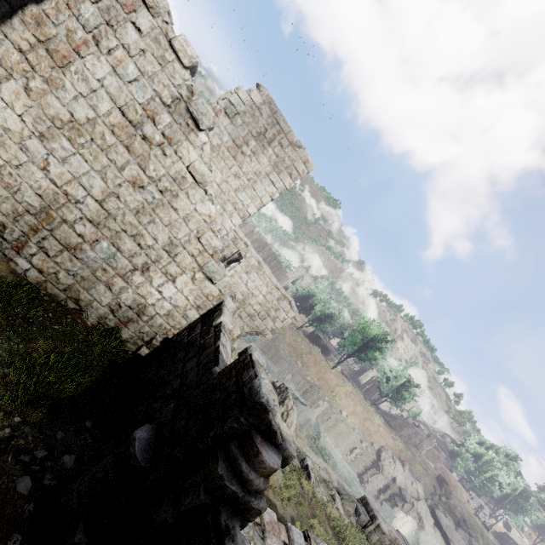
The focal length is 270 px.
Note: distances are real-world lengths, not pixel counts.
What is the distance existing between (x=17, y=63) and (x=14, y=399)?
6983 millimetres

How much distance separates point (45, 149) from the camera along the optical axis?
21.2ft

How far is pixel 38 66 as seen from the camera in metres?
6.03

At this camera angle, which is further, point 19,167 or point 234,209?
point 234,209

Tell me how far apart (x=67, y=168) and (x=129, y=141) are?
160cm

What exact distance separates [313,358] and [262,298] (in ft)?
115

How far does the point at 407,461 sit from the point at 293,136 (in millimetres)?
51897

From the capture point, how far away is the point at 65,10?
589 cm

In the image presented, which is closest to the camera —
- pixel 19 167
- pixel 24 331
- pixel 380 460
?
pixel 24 331

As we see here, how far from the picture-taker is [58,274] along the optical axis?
731 cm

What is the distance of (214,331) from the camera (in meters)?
7.22

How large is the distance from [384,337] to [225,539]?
4762cm

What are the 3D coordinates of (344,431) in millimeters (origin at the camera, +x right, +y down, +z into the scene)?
(10546, 23276, 39938)

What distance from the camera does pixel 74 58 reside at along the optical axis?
6137mm

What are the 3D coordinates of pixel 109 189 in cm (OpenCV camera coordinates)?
(-420, -214, 702)

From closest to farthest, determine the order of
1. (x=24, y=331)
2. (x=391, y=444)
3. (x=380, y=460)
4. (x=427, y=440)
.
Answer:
1. (x=24, y=331)
2. (x=380, y=460)
3. (x=391, y=444)
4. (x=427, y=440)

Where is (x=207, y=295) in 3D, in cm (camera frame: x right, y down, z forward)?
(-204, 73, 855)

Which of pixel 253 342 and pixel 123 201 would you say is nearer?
pixel 123 201

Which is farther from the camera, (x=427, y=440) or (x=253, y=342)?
(x=427, y=440)

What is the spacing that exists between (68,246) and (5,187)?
1807mm

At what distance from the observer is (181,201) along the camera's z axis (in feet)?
24.7

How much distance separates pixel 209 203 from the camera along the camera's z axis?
7.74 m

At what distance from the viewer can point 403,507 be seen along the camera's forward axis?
119 feet
